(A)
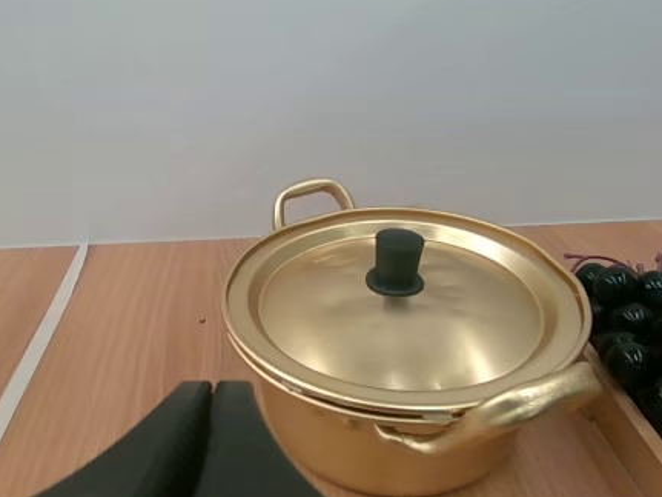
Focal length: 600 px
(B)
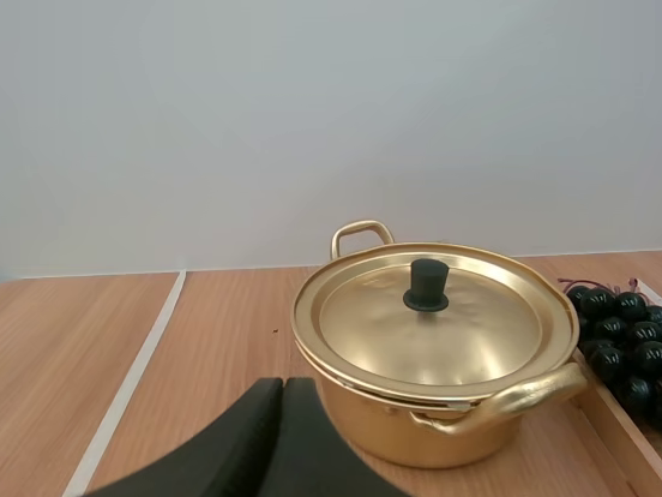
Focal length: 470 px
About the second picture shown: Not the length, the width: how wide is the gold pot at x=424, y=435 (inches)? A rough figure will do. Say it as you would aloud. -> Six inches.
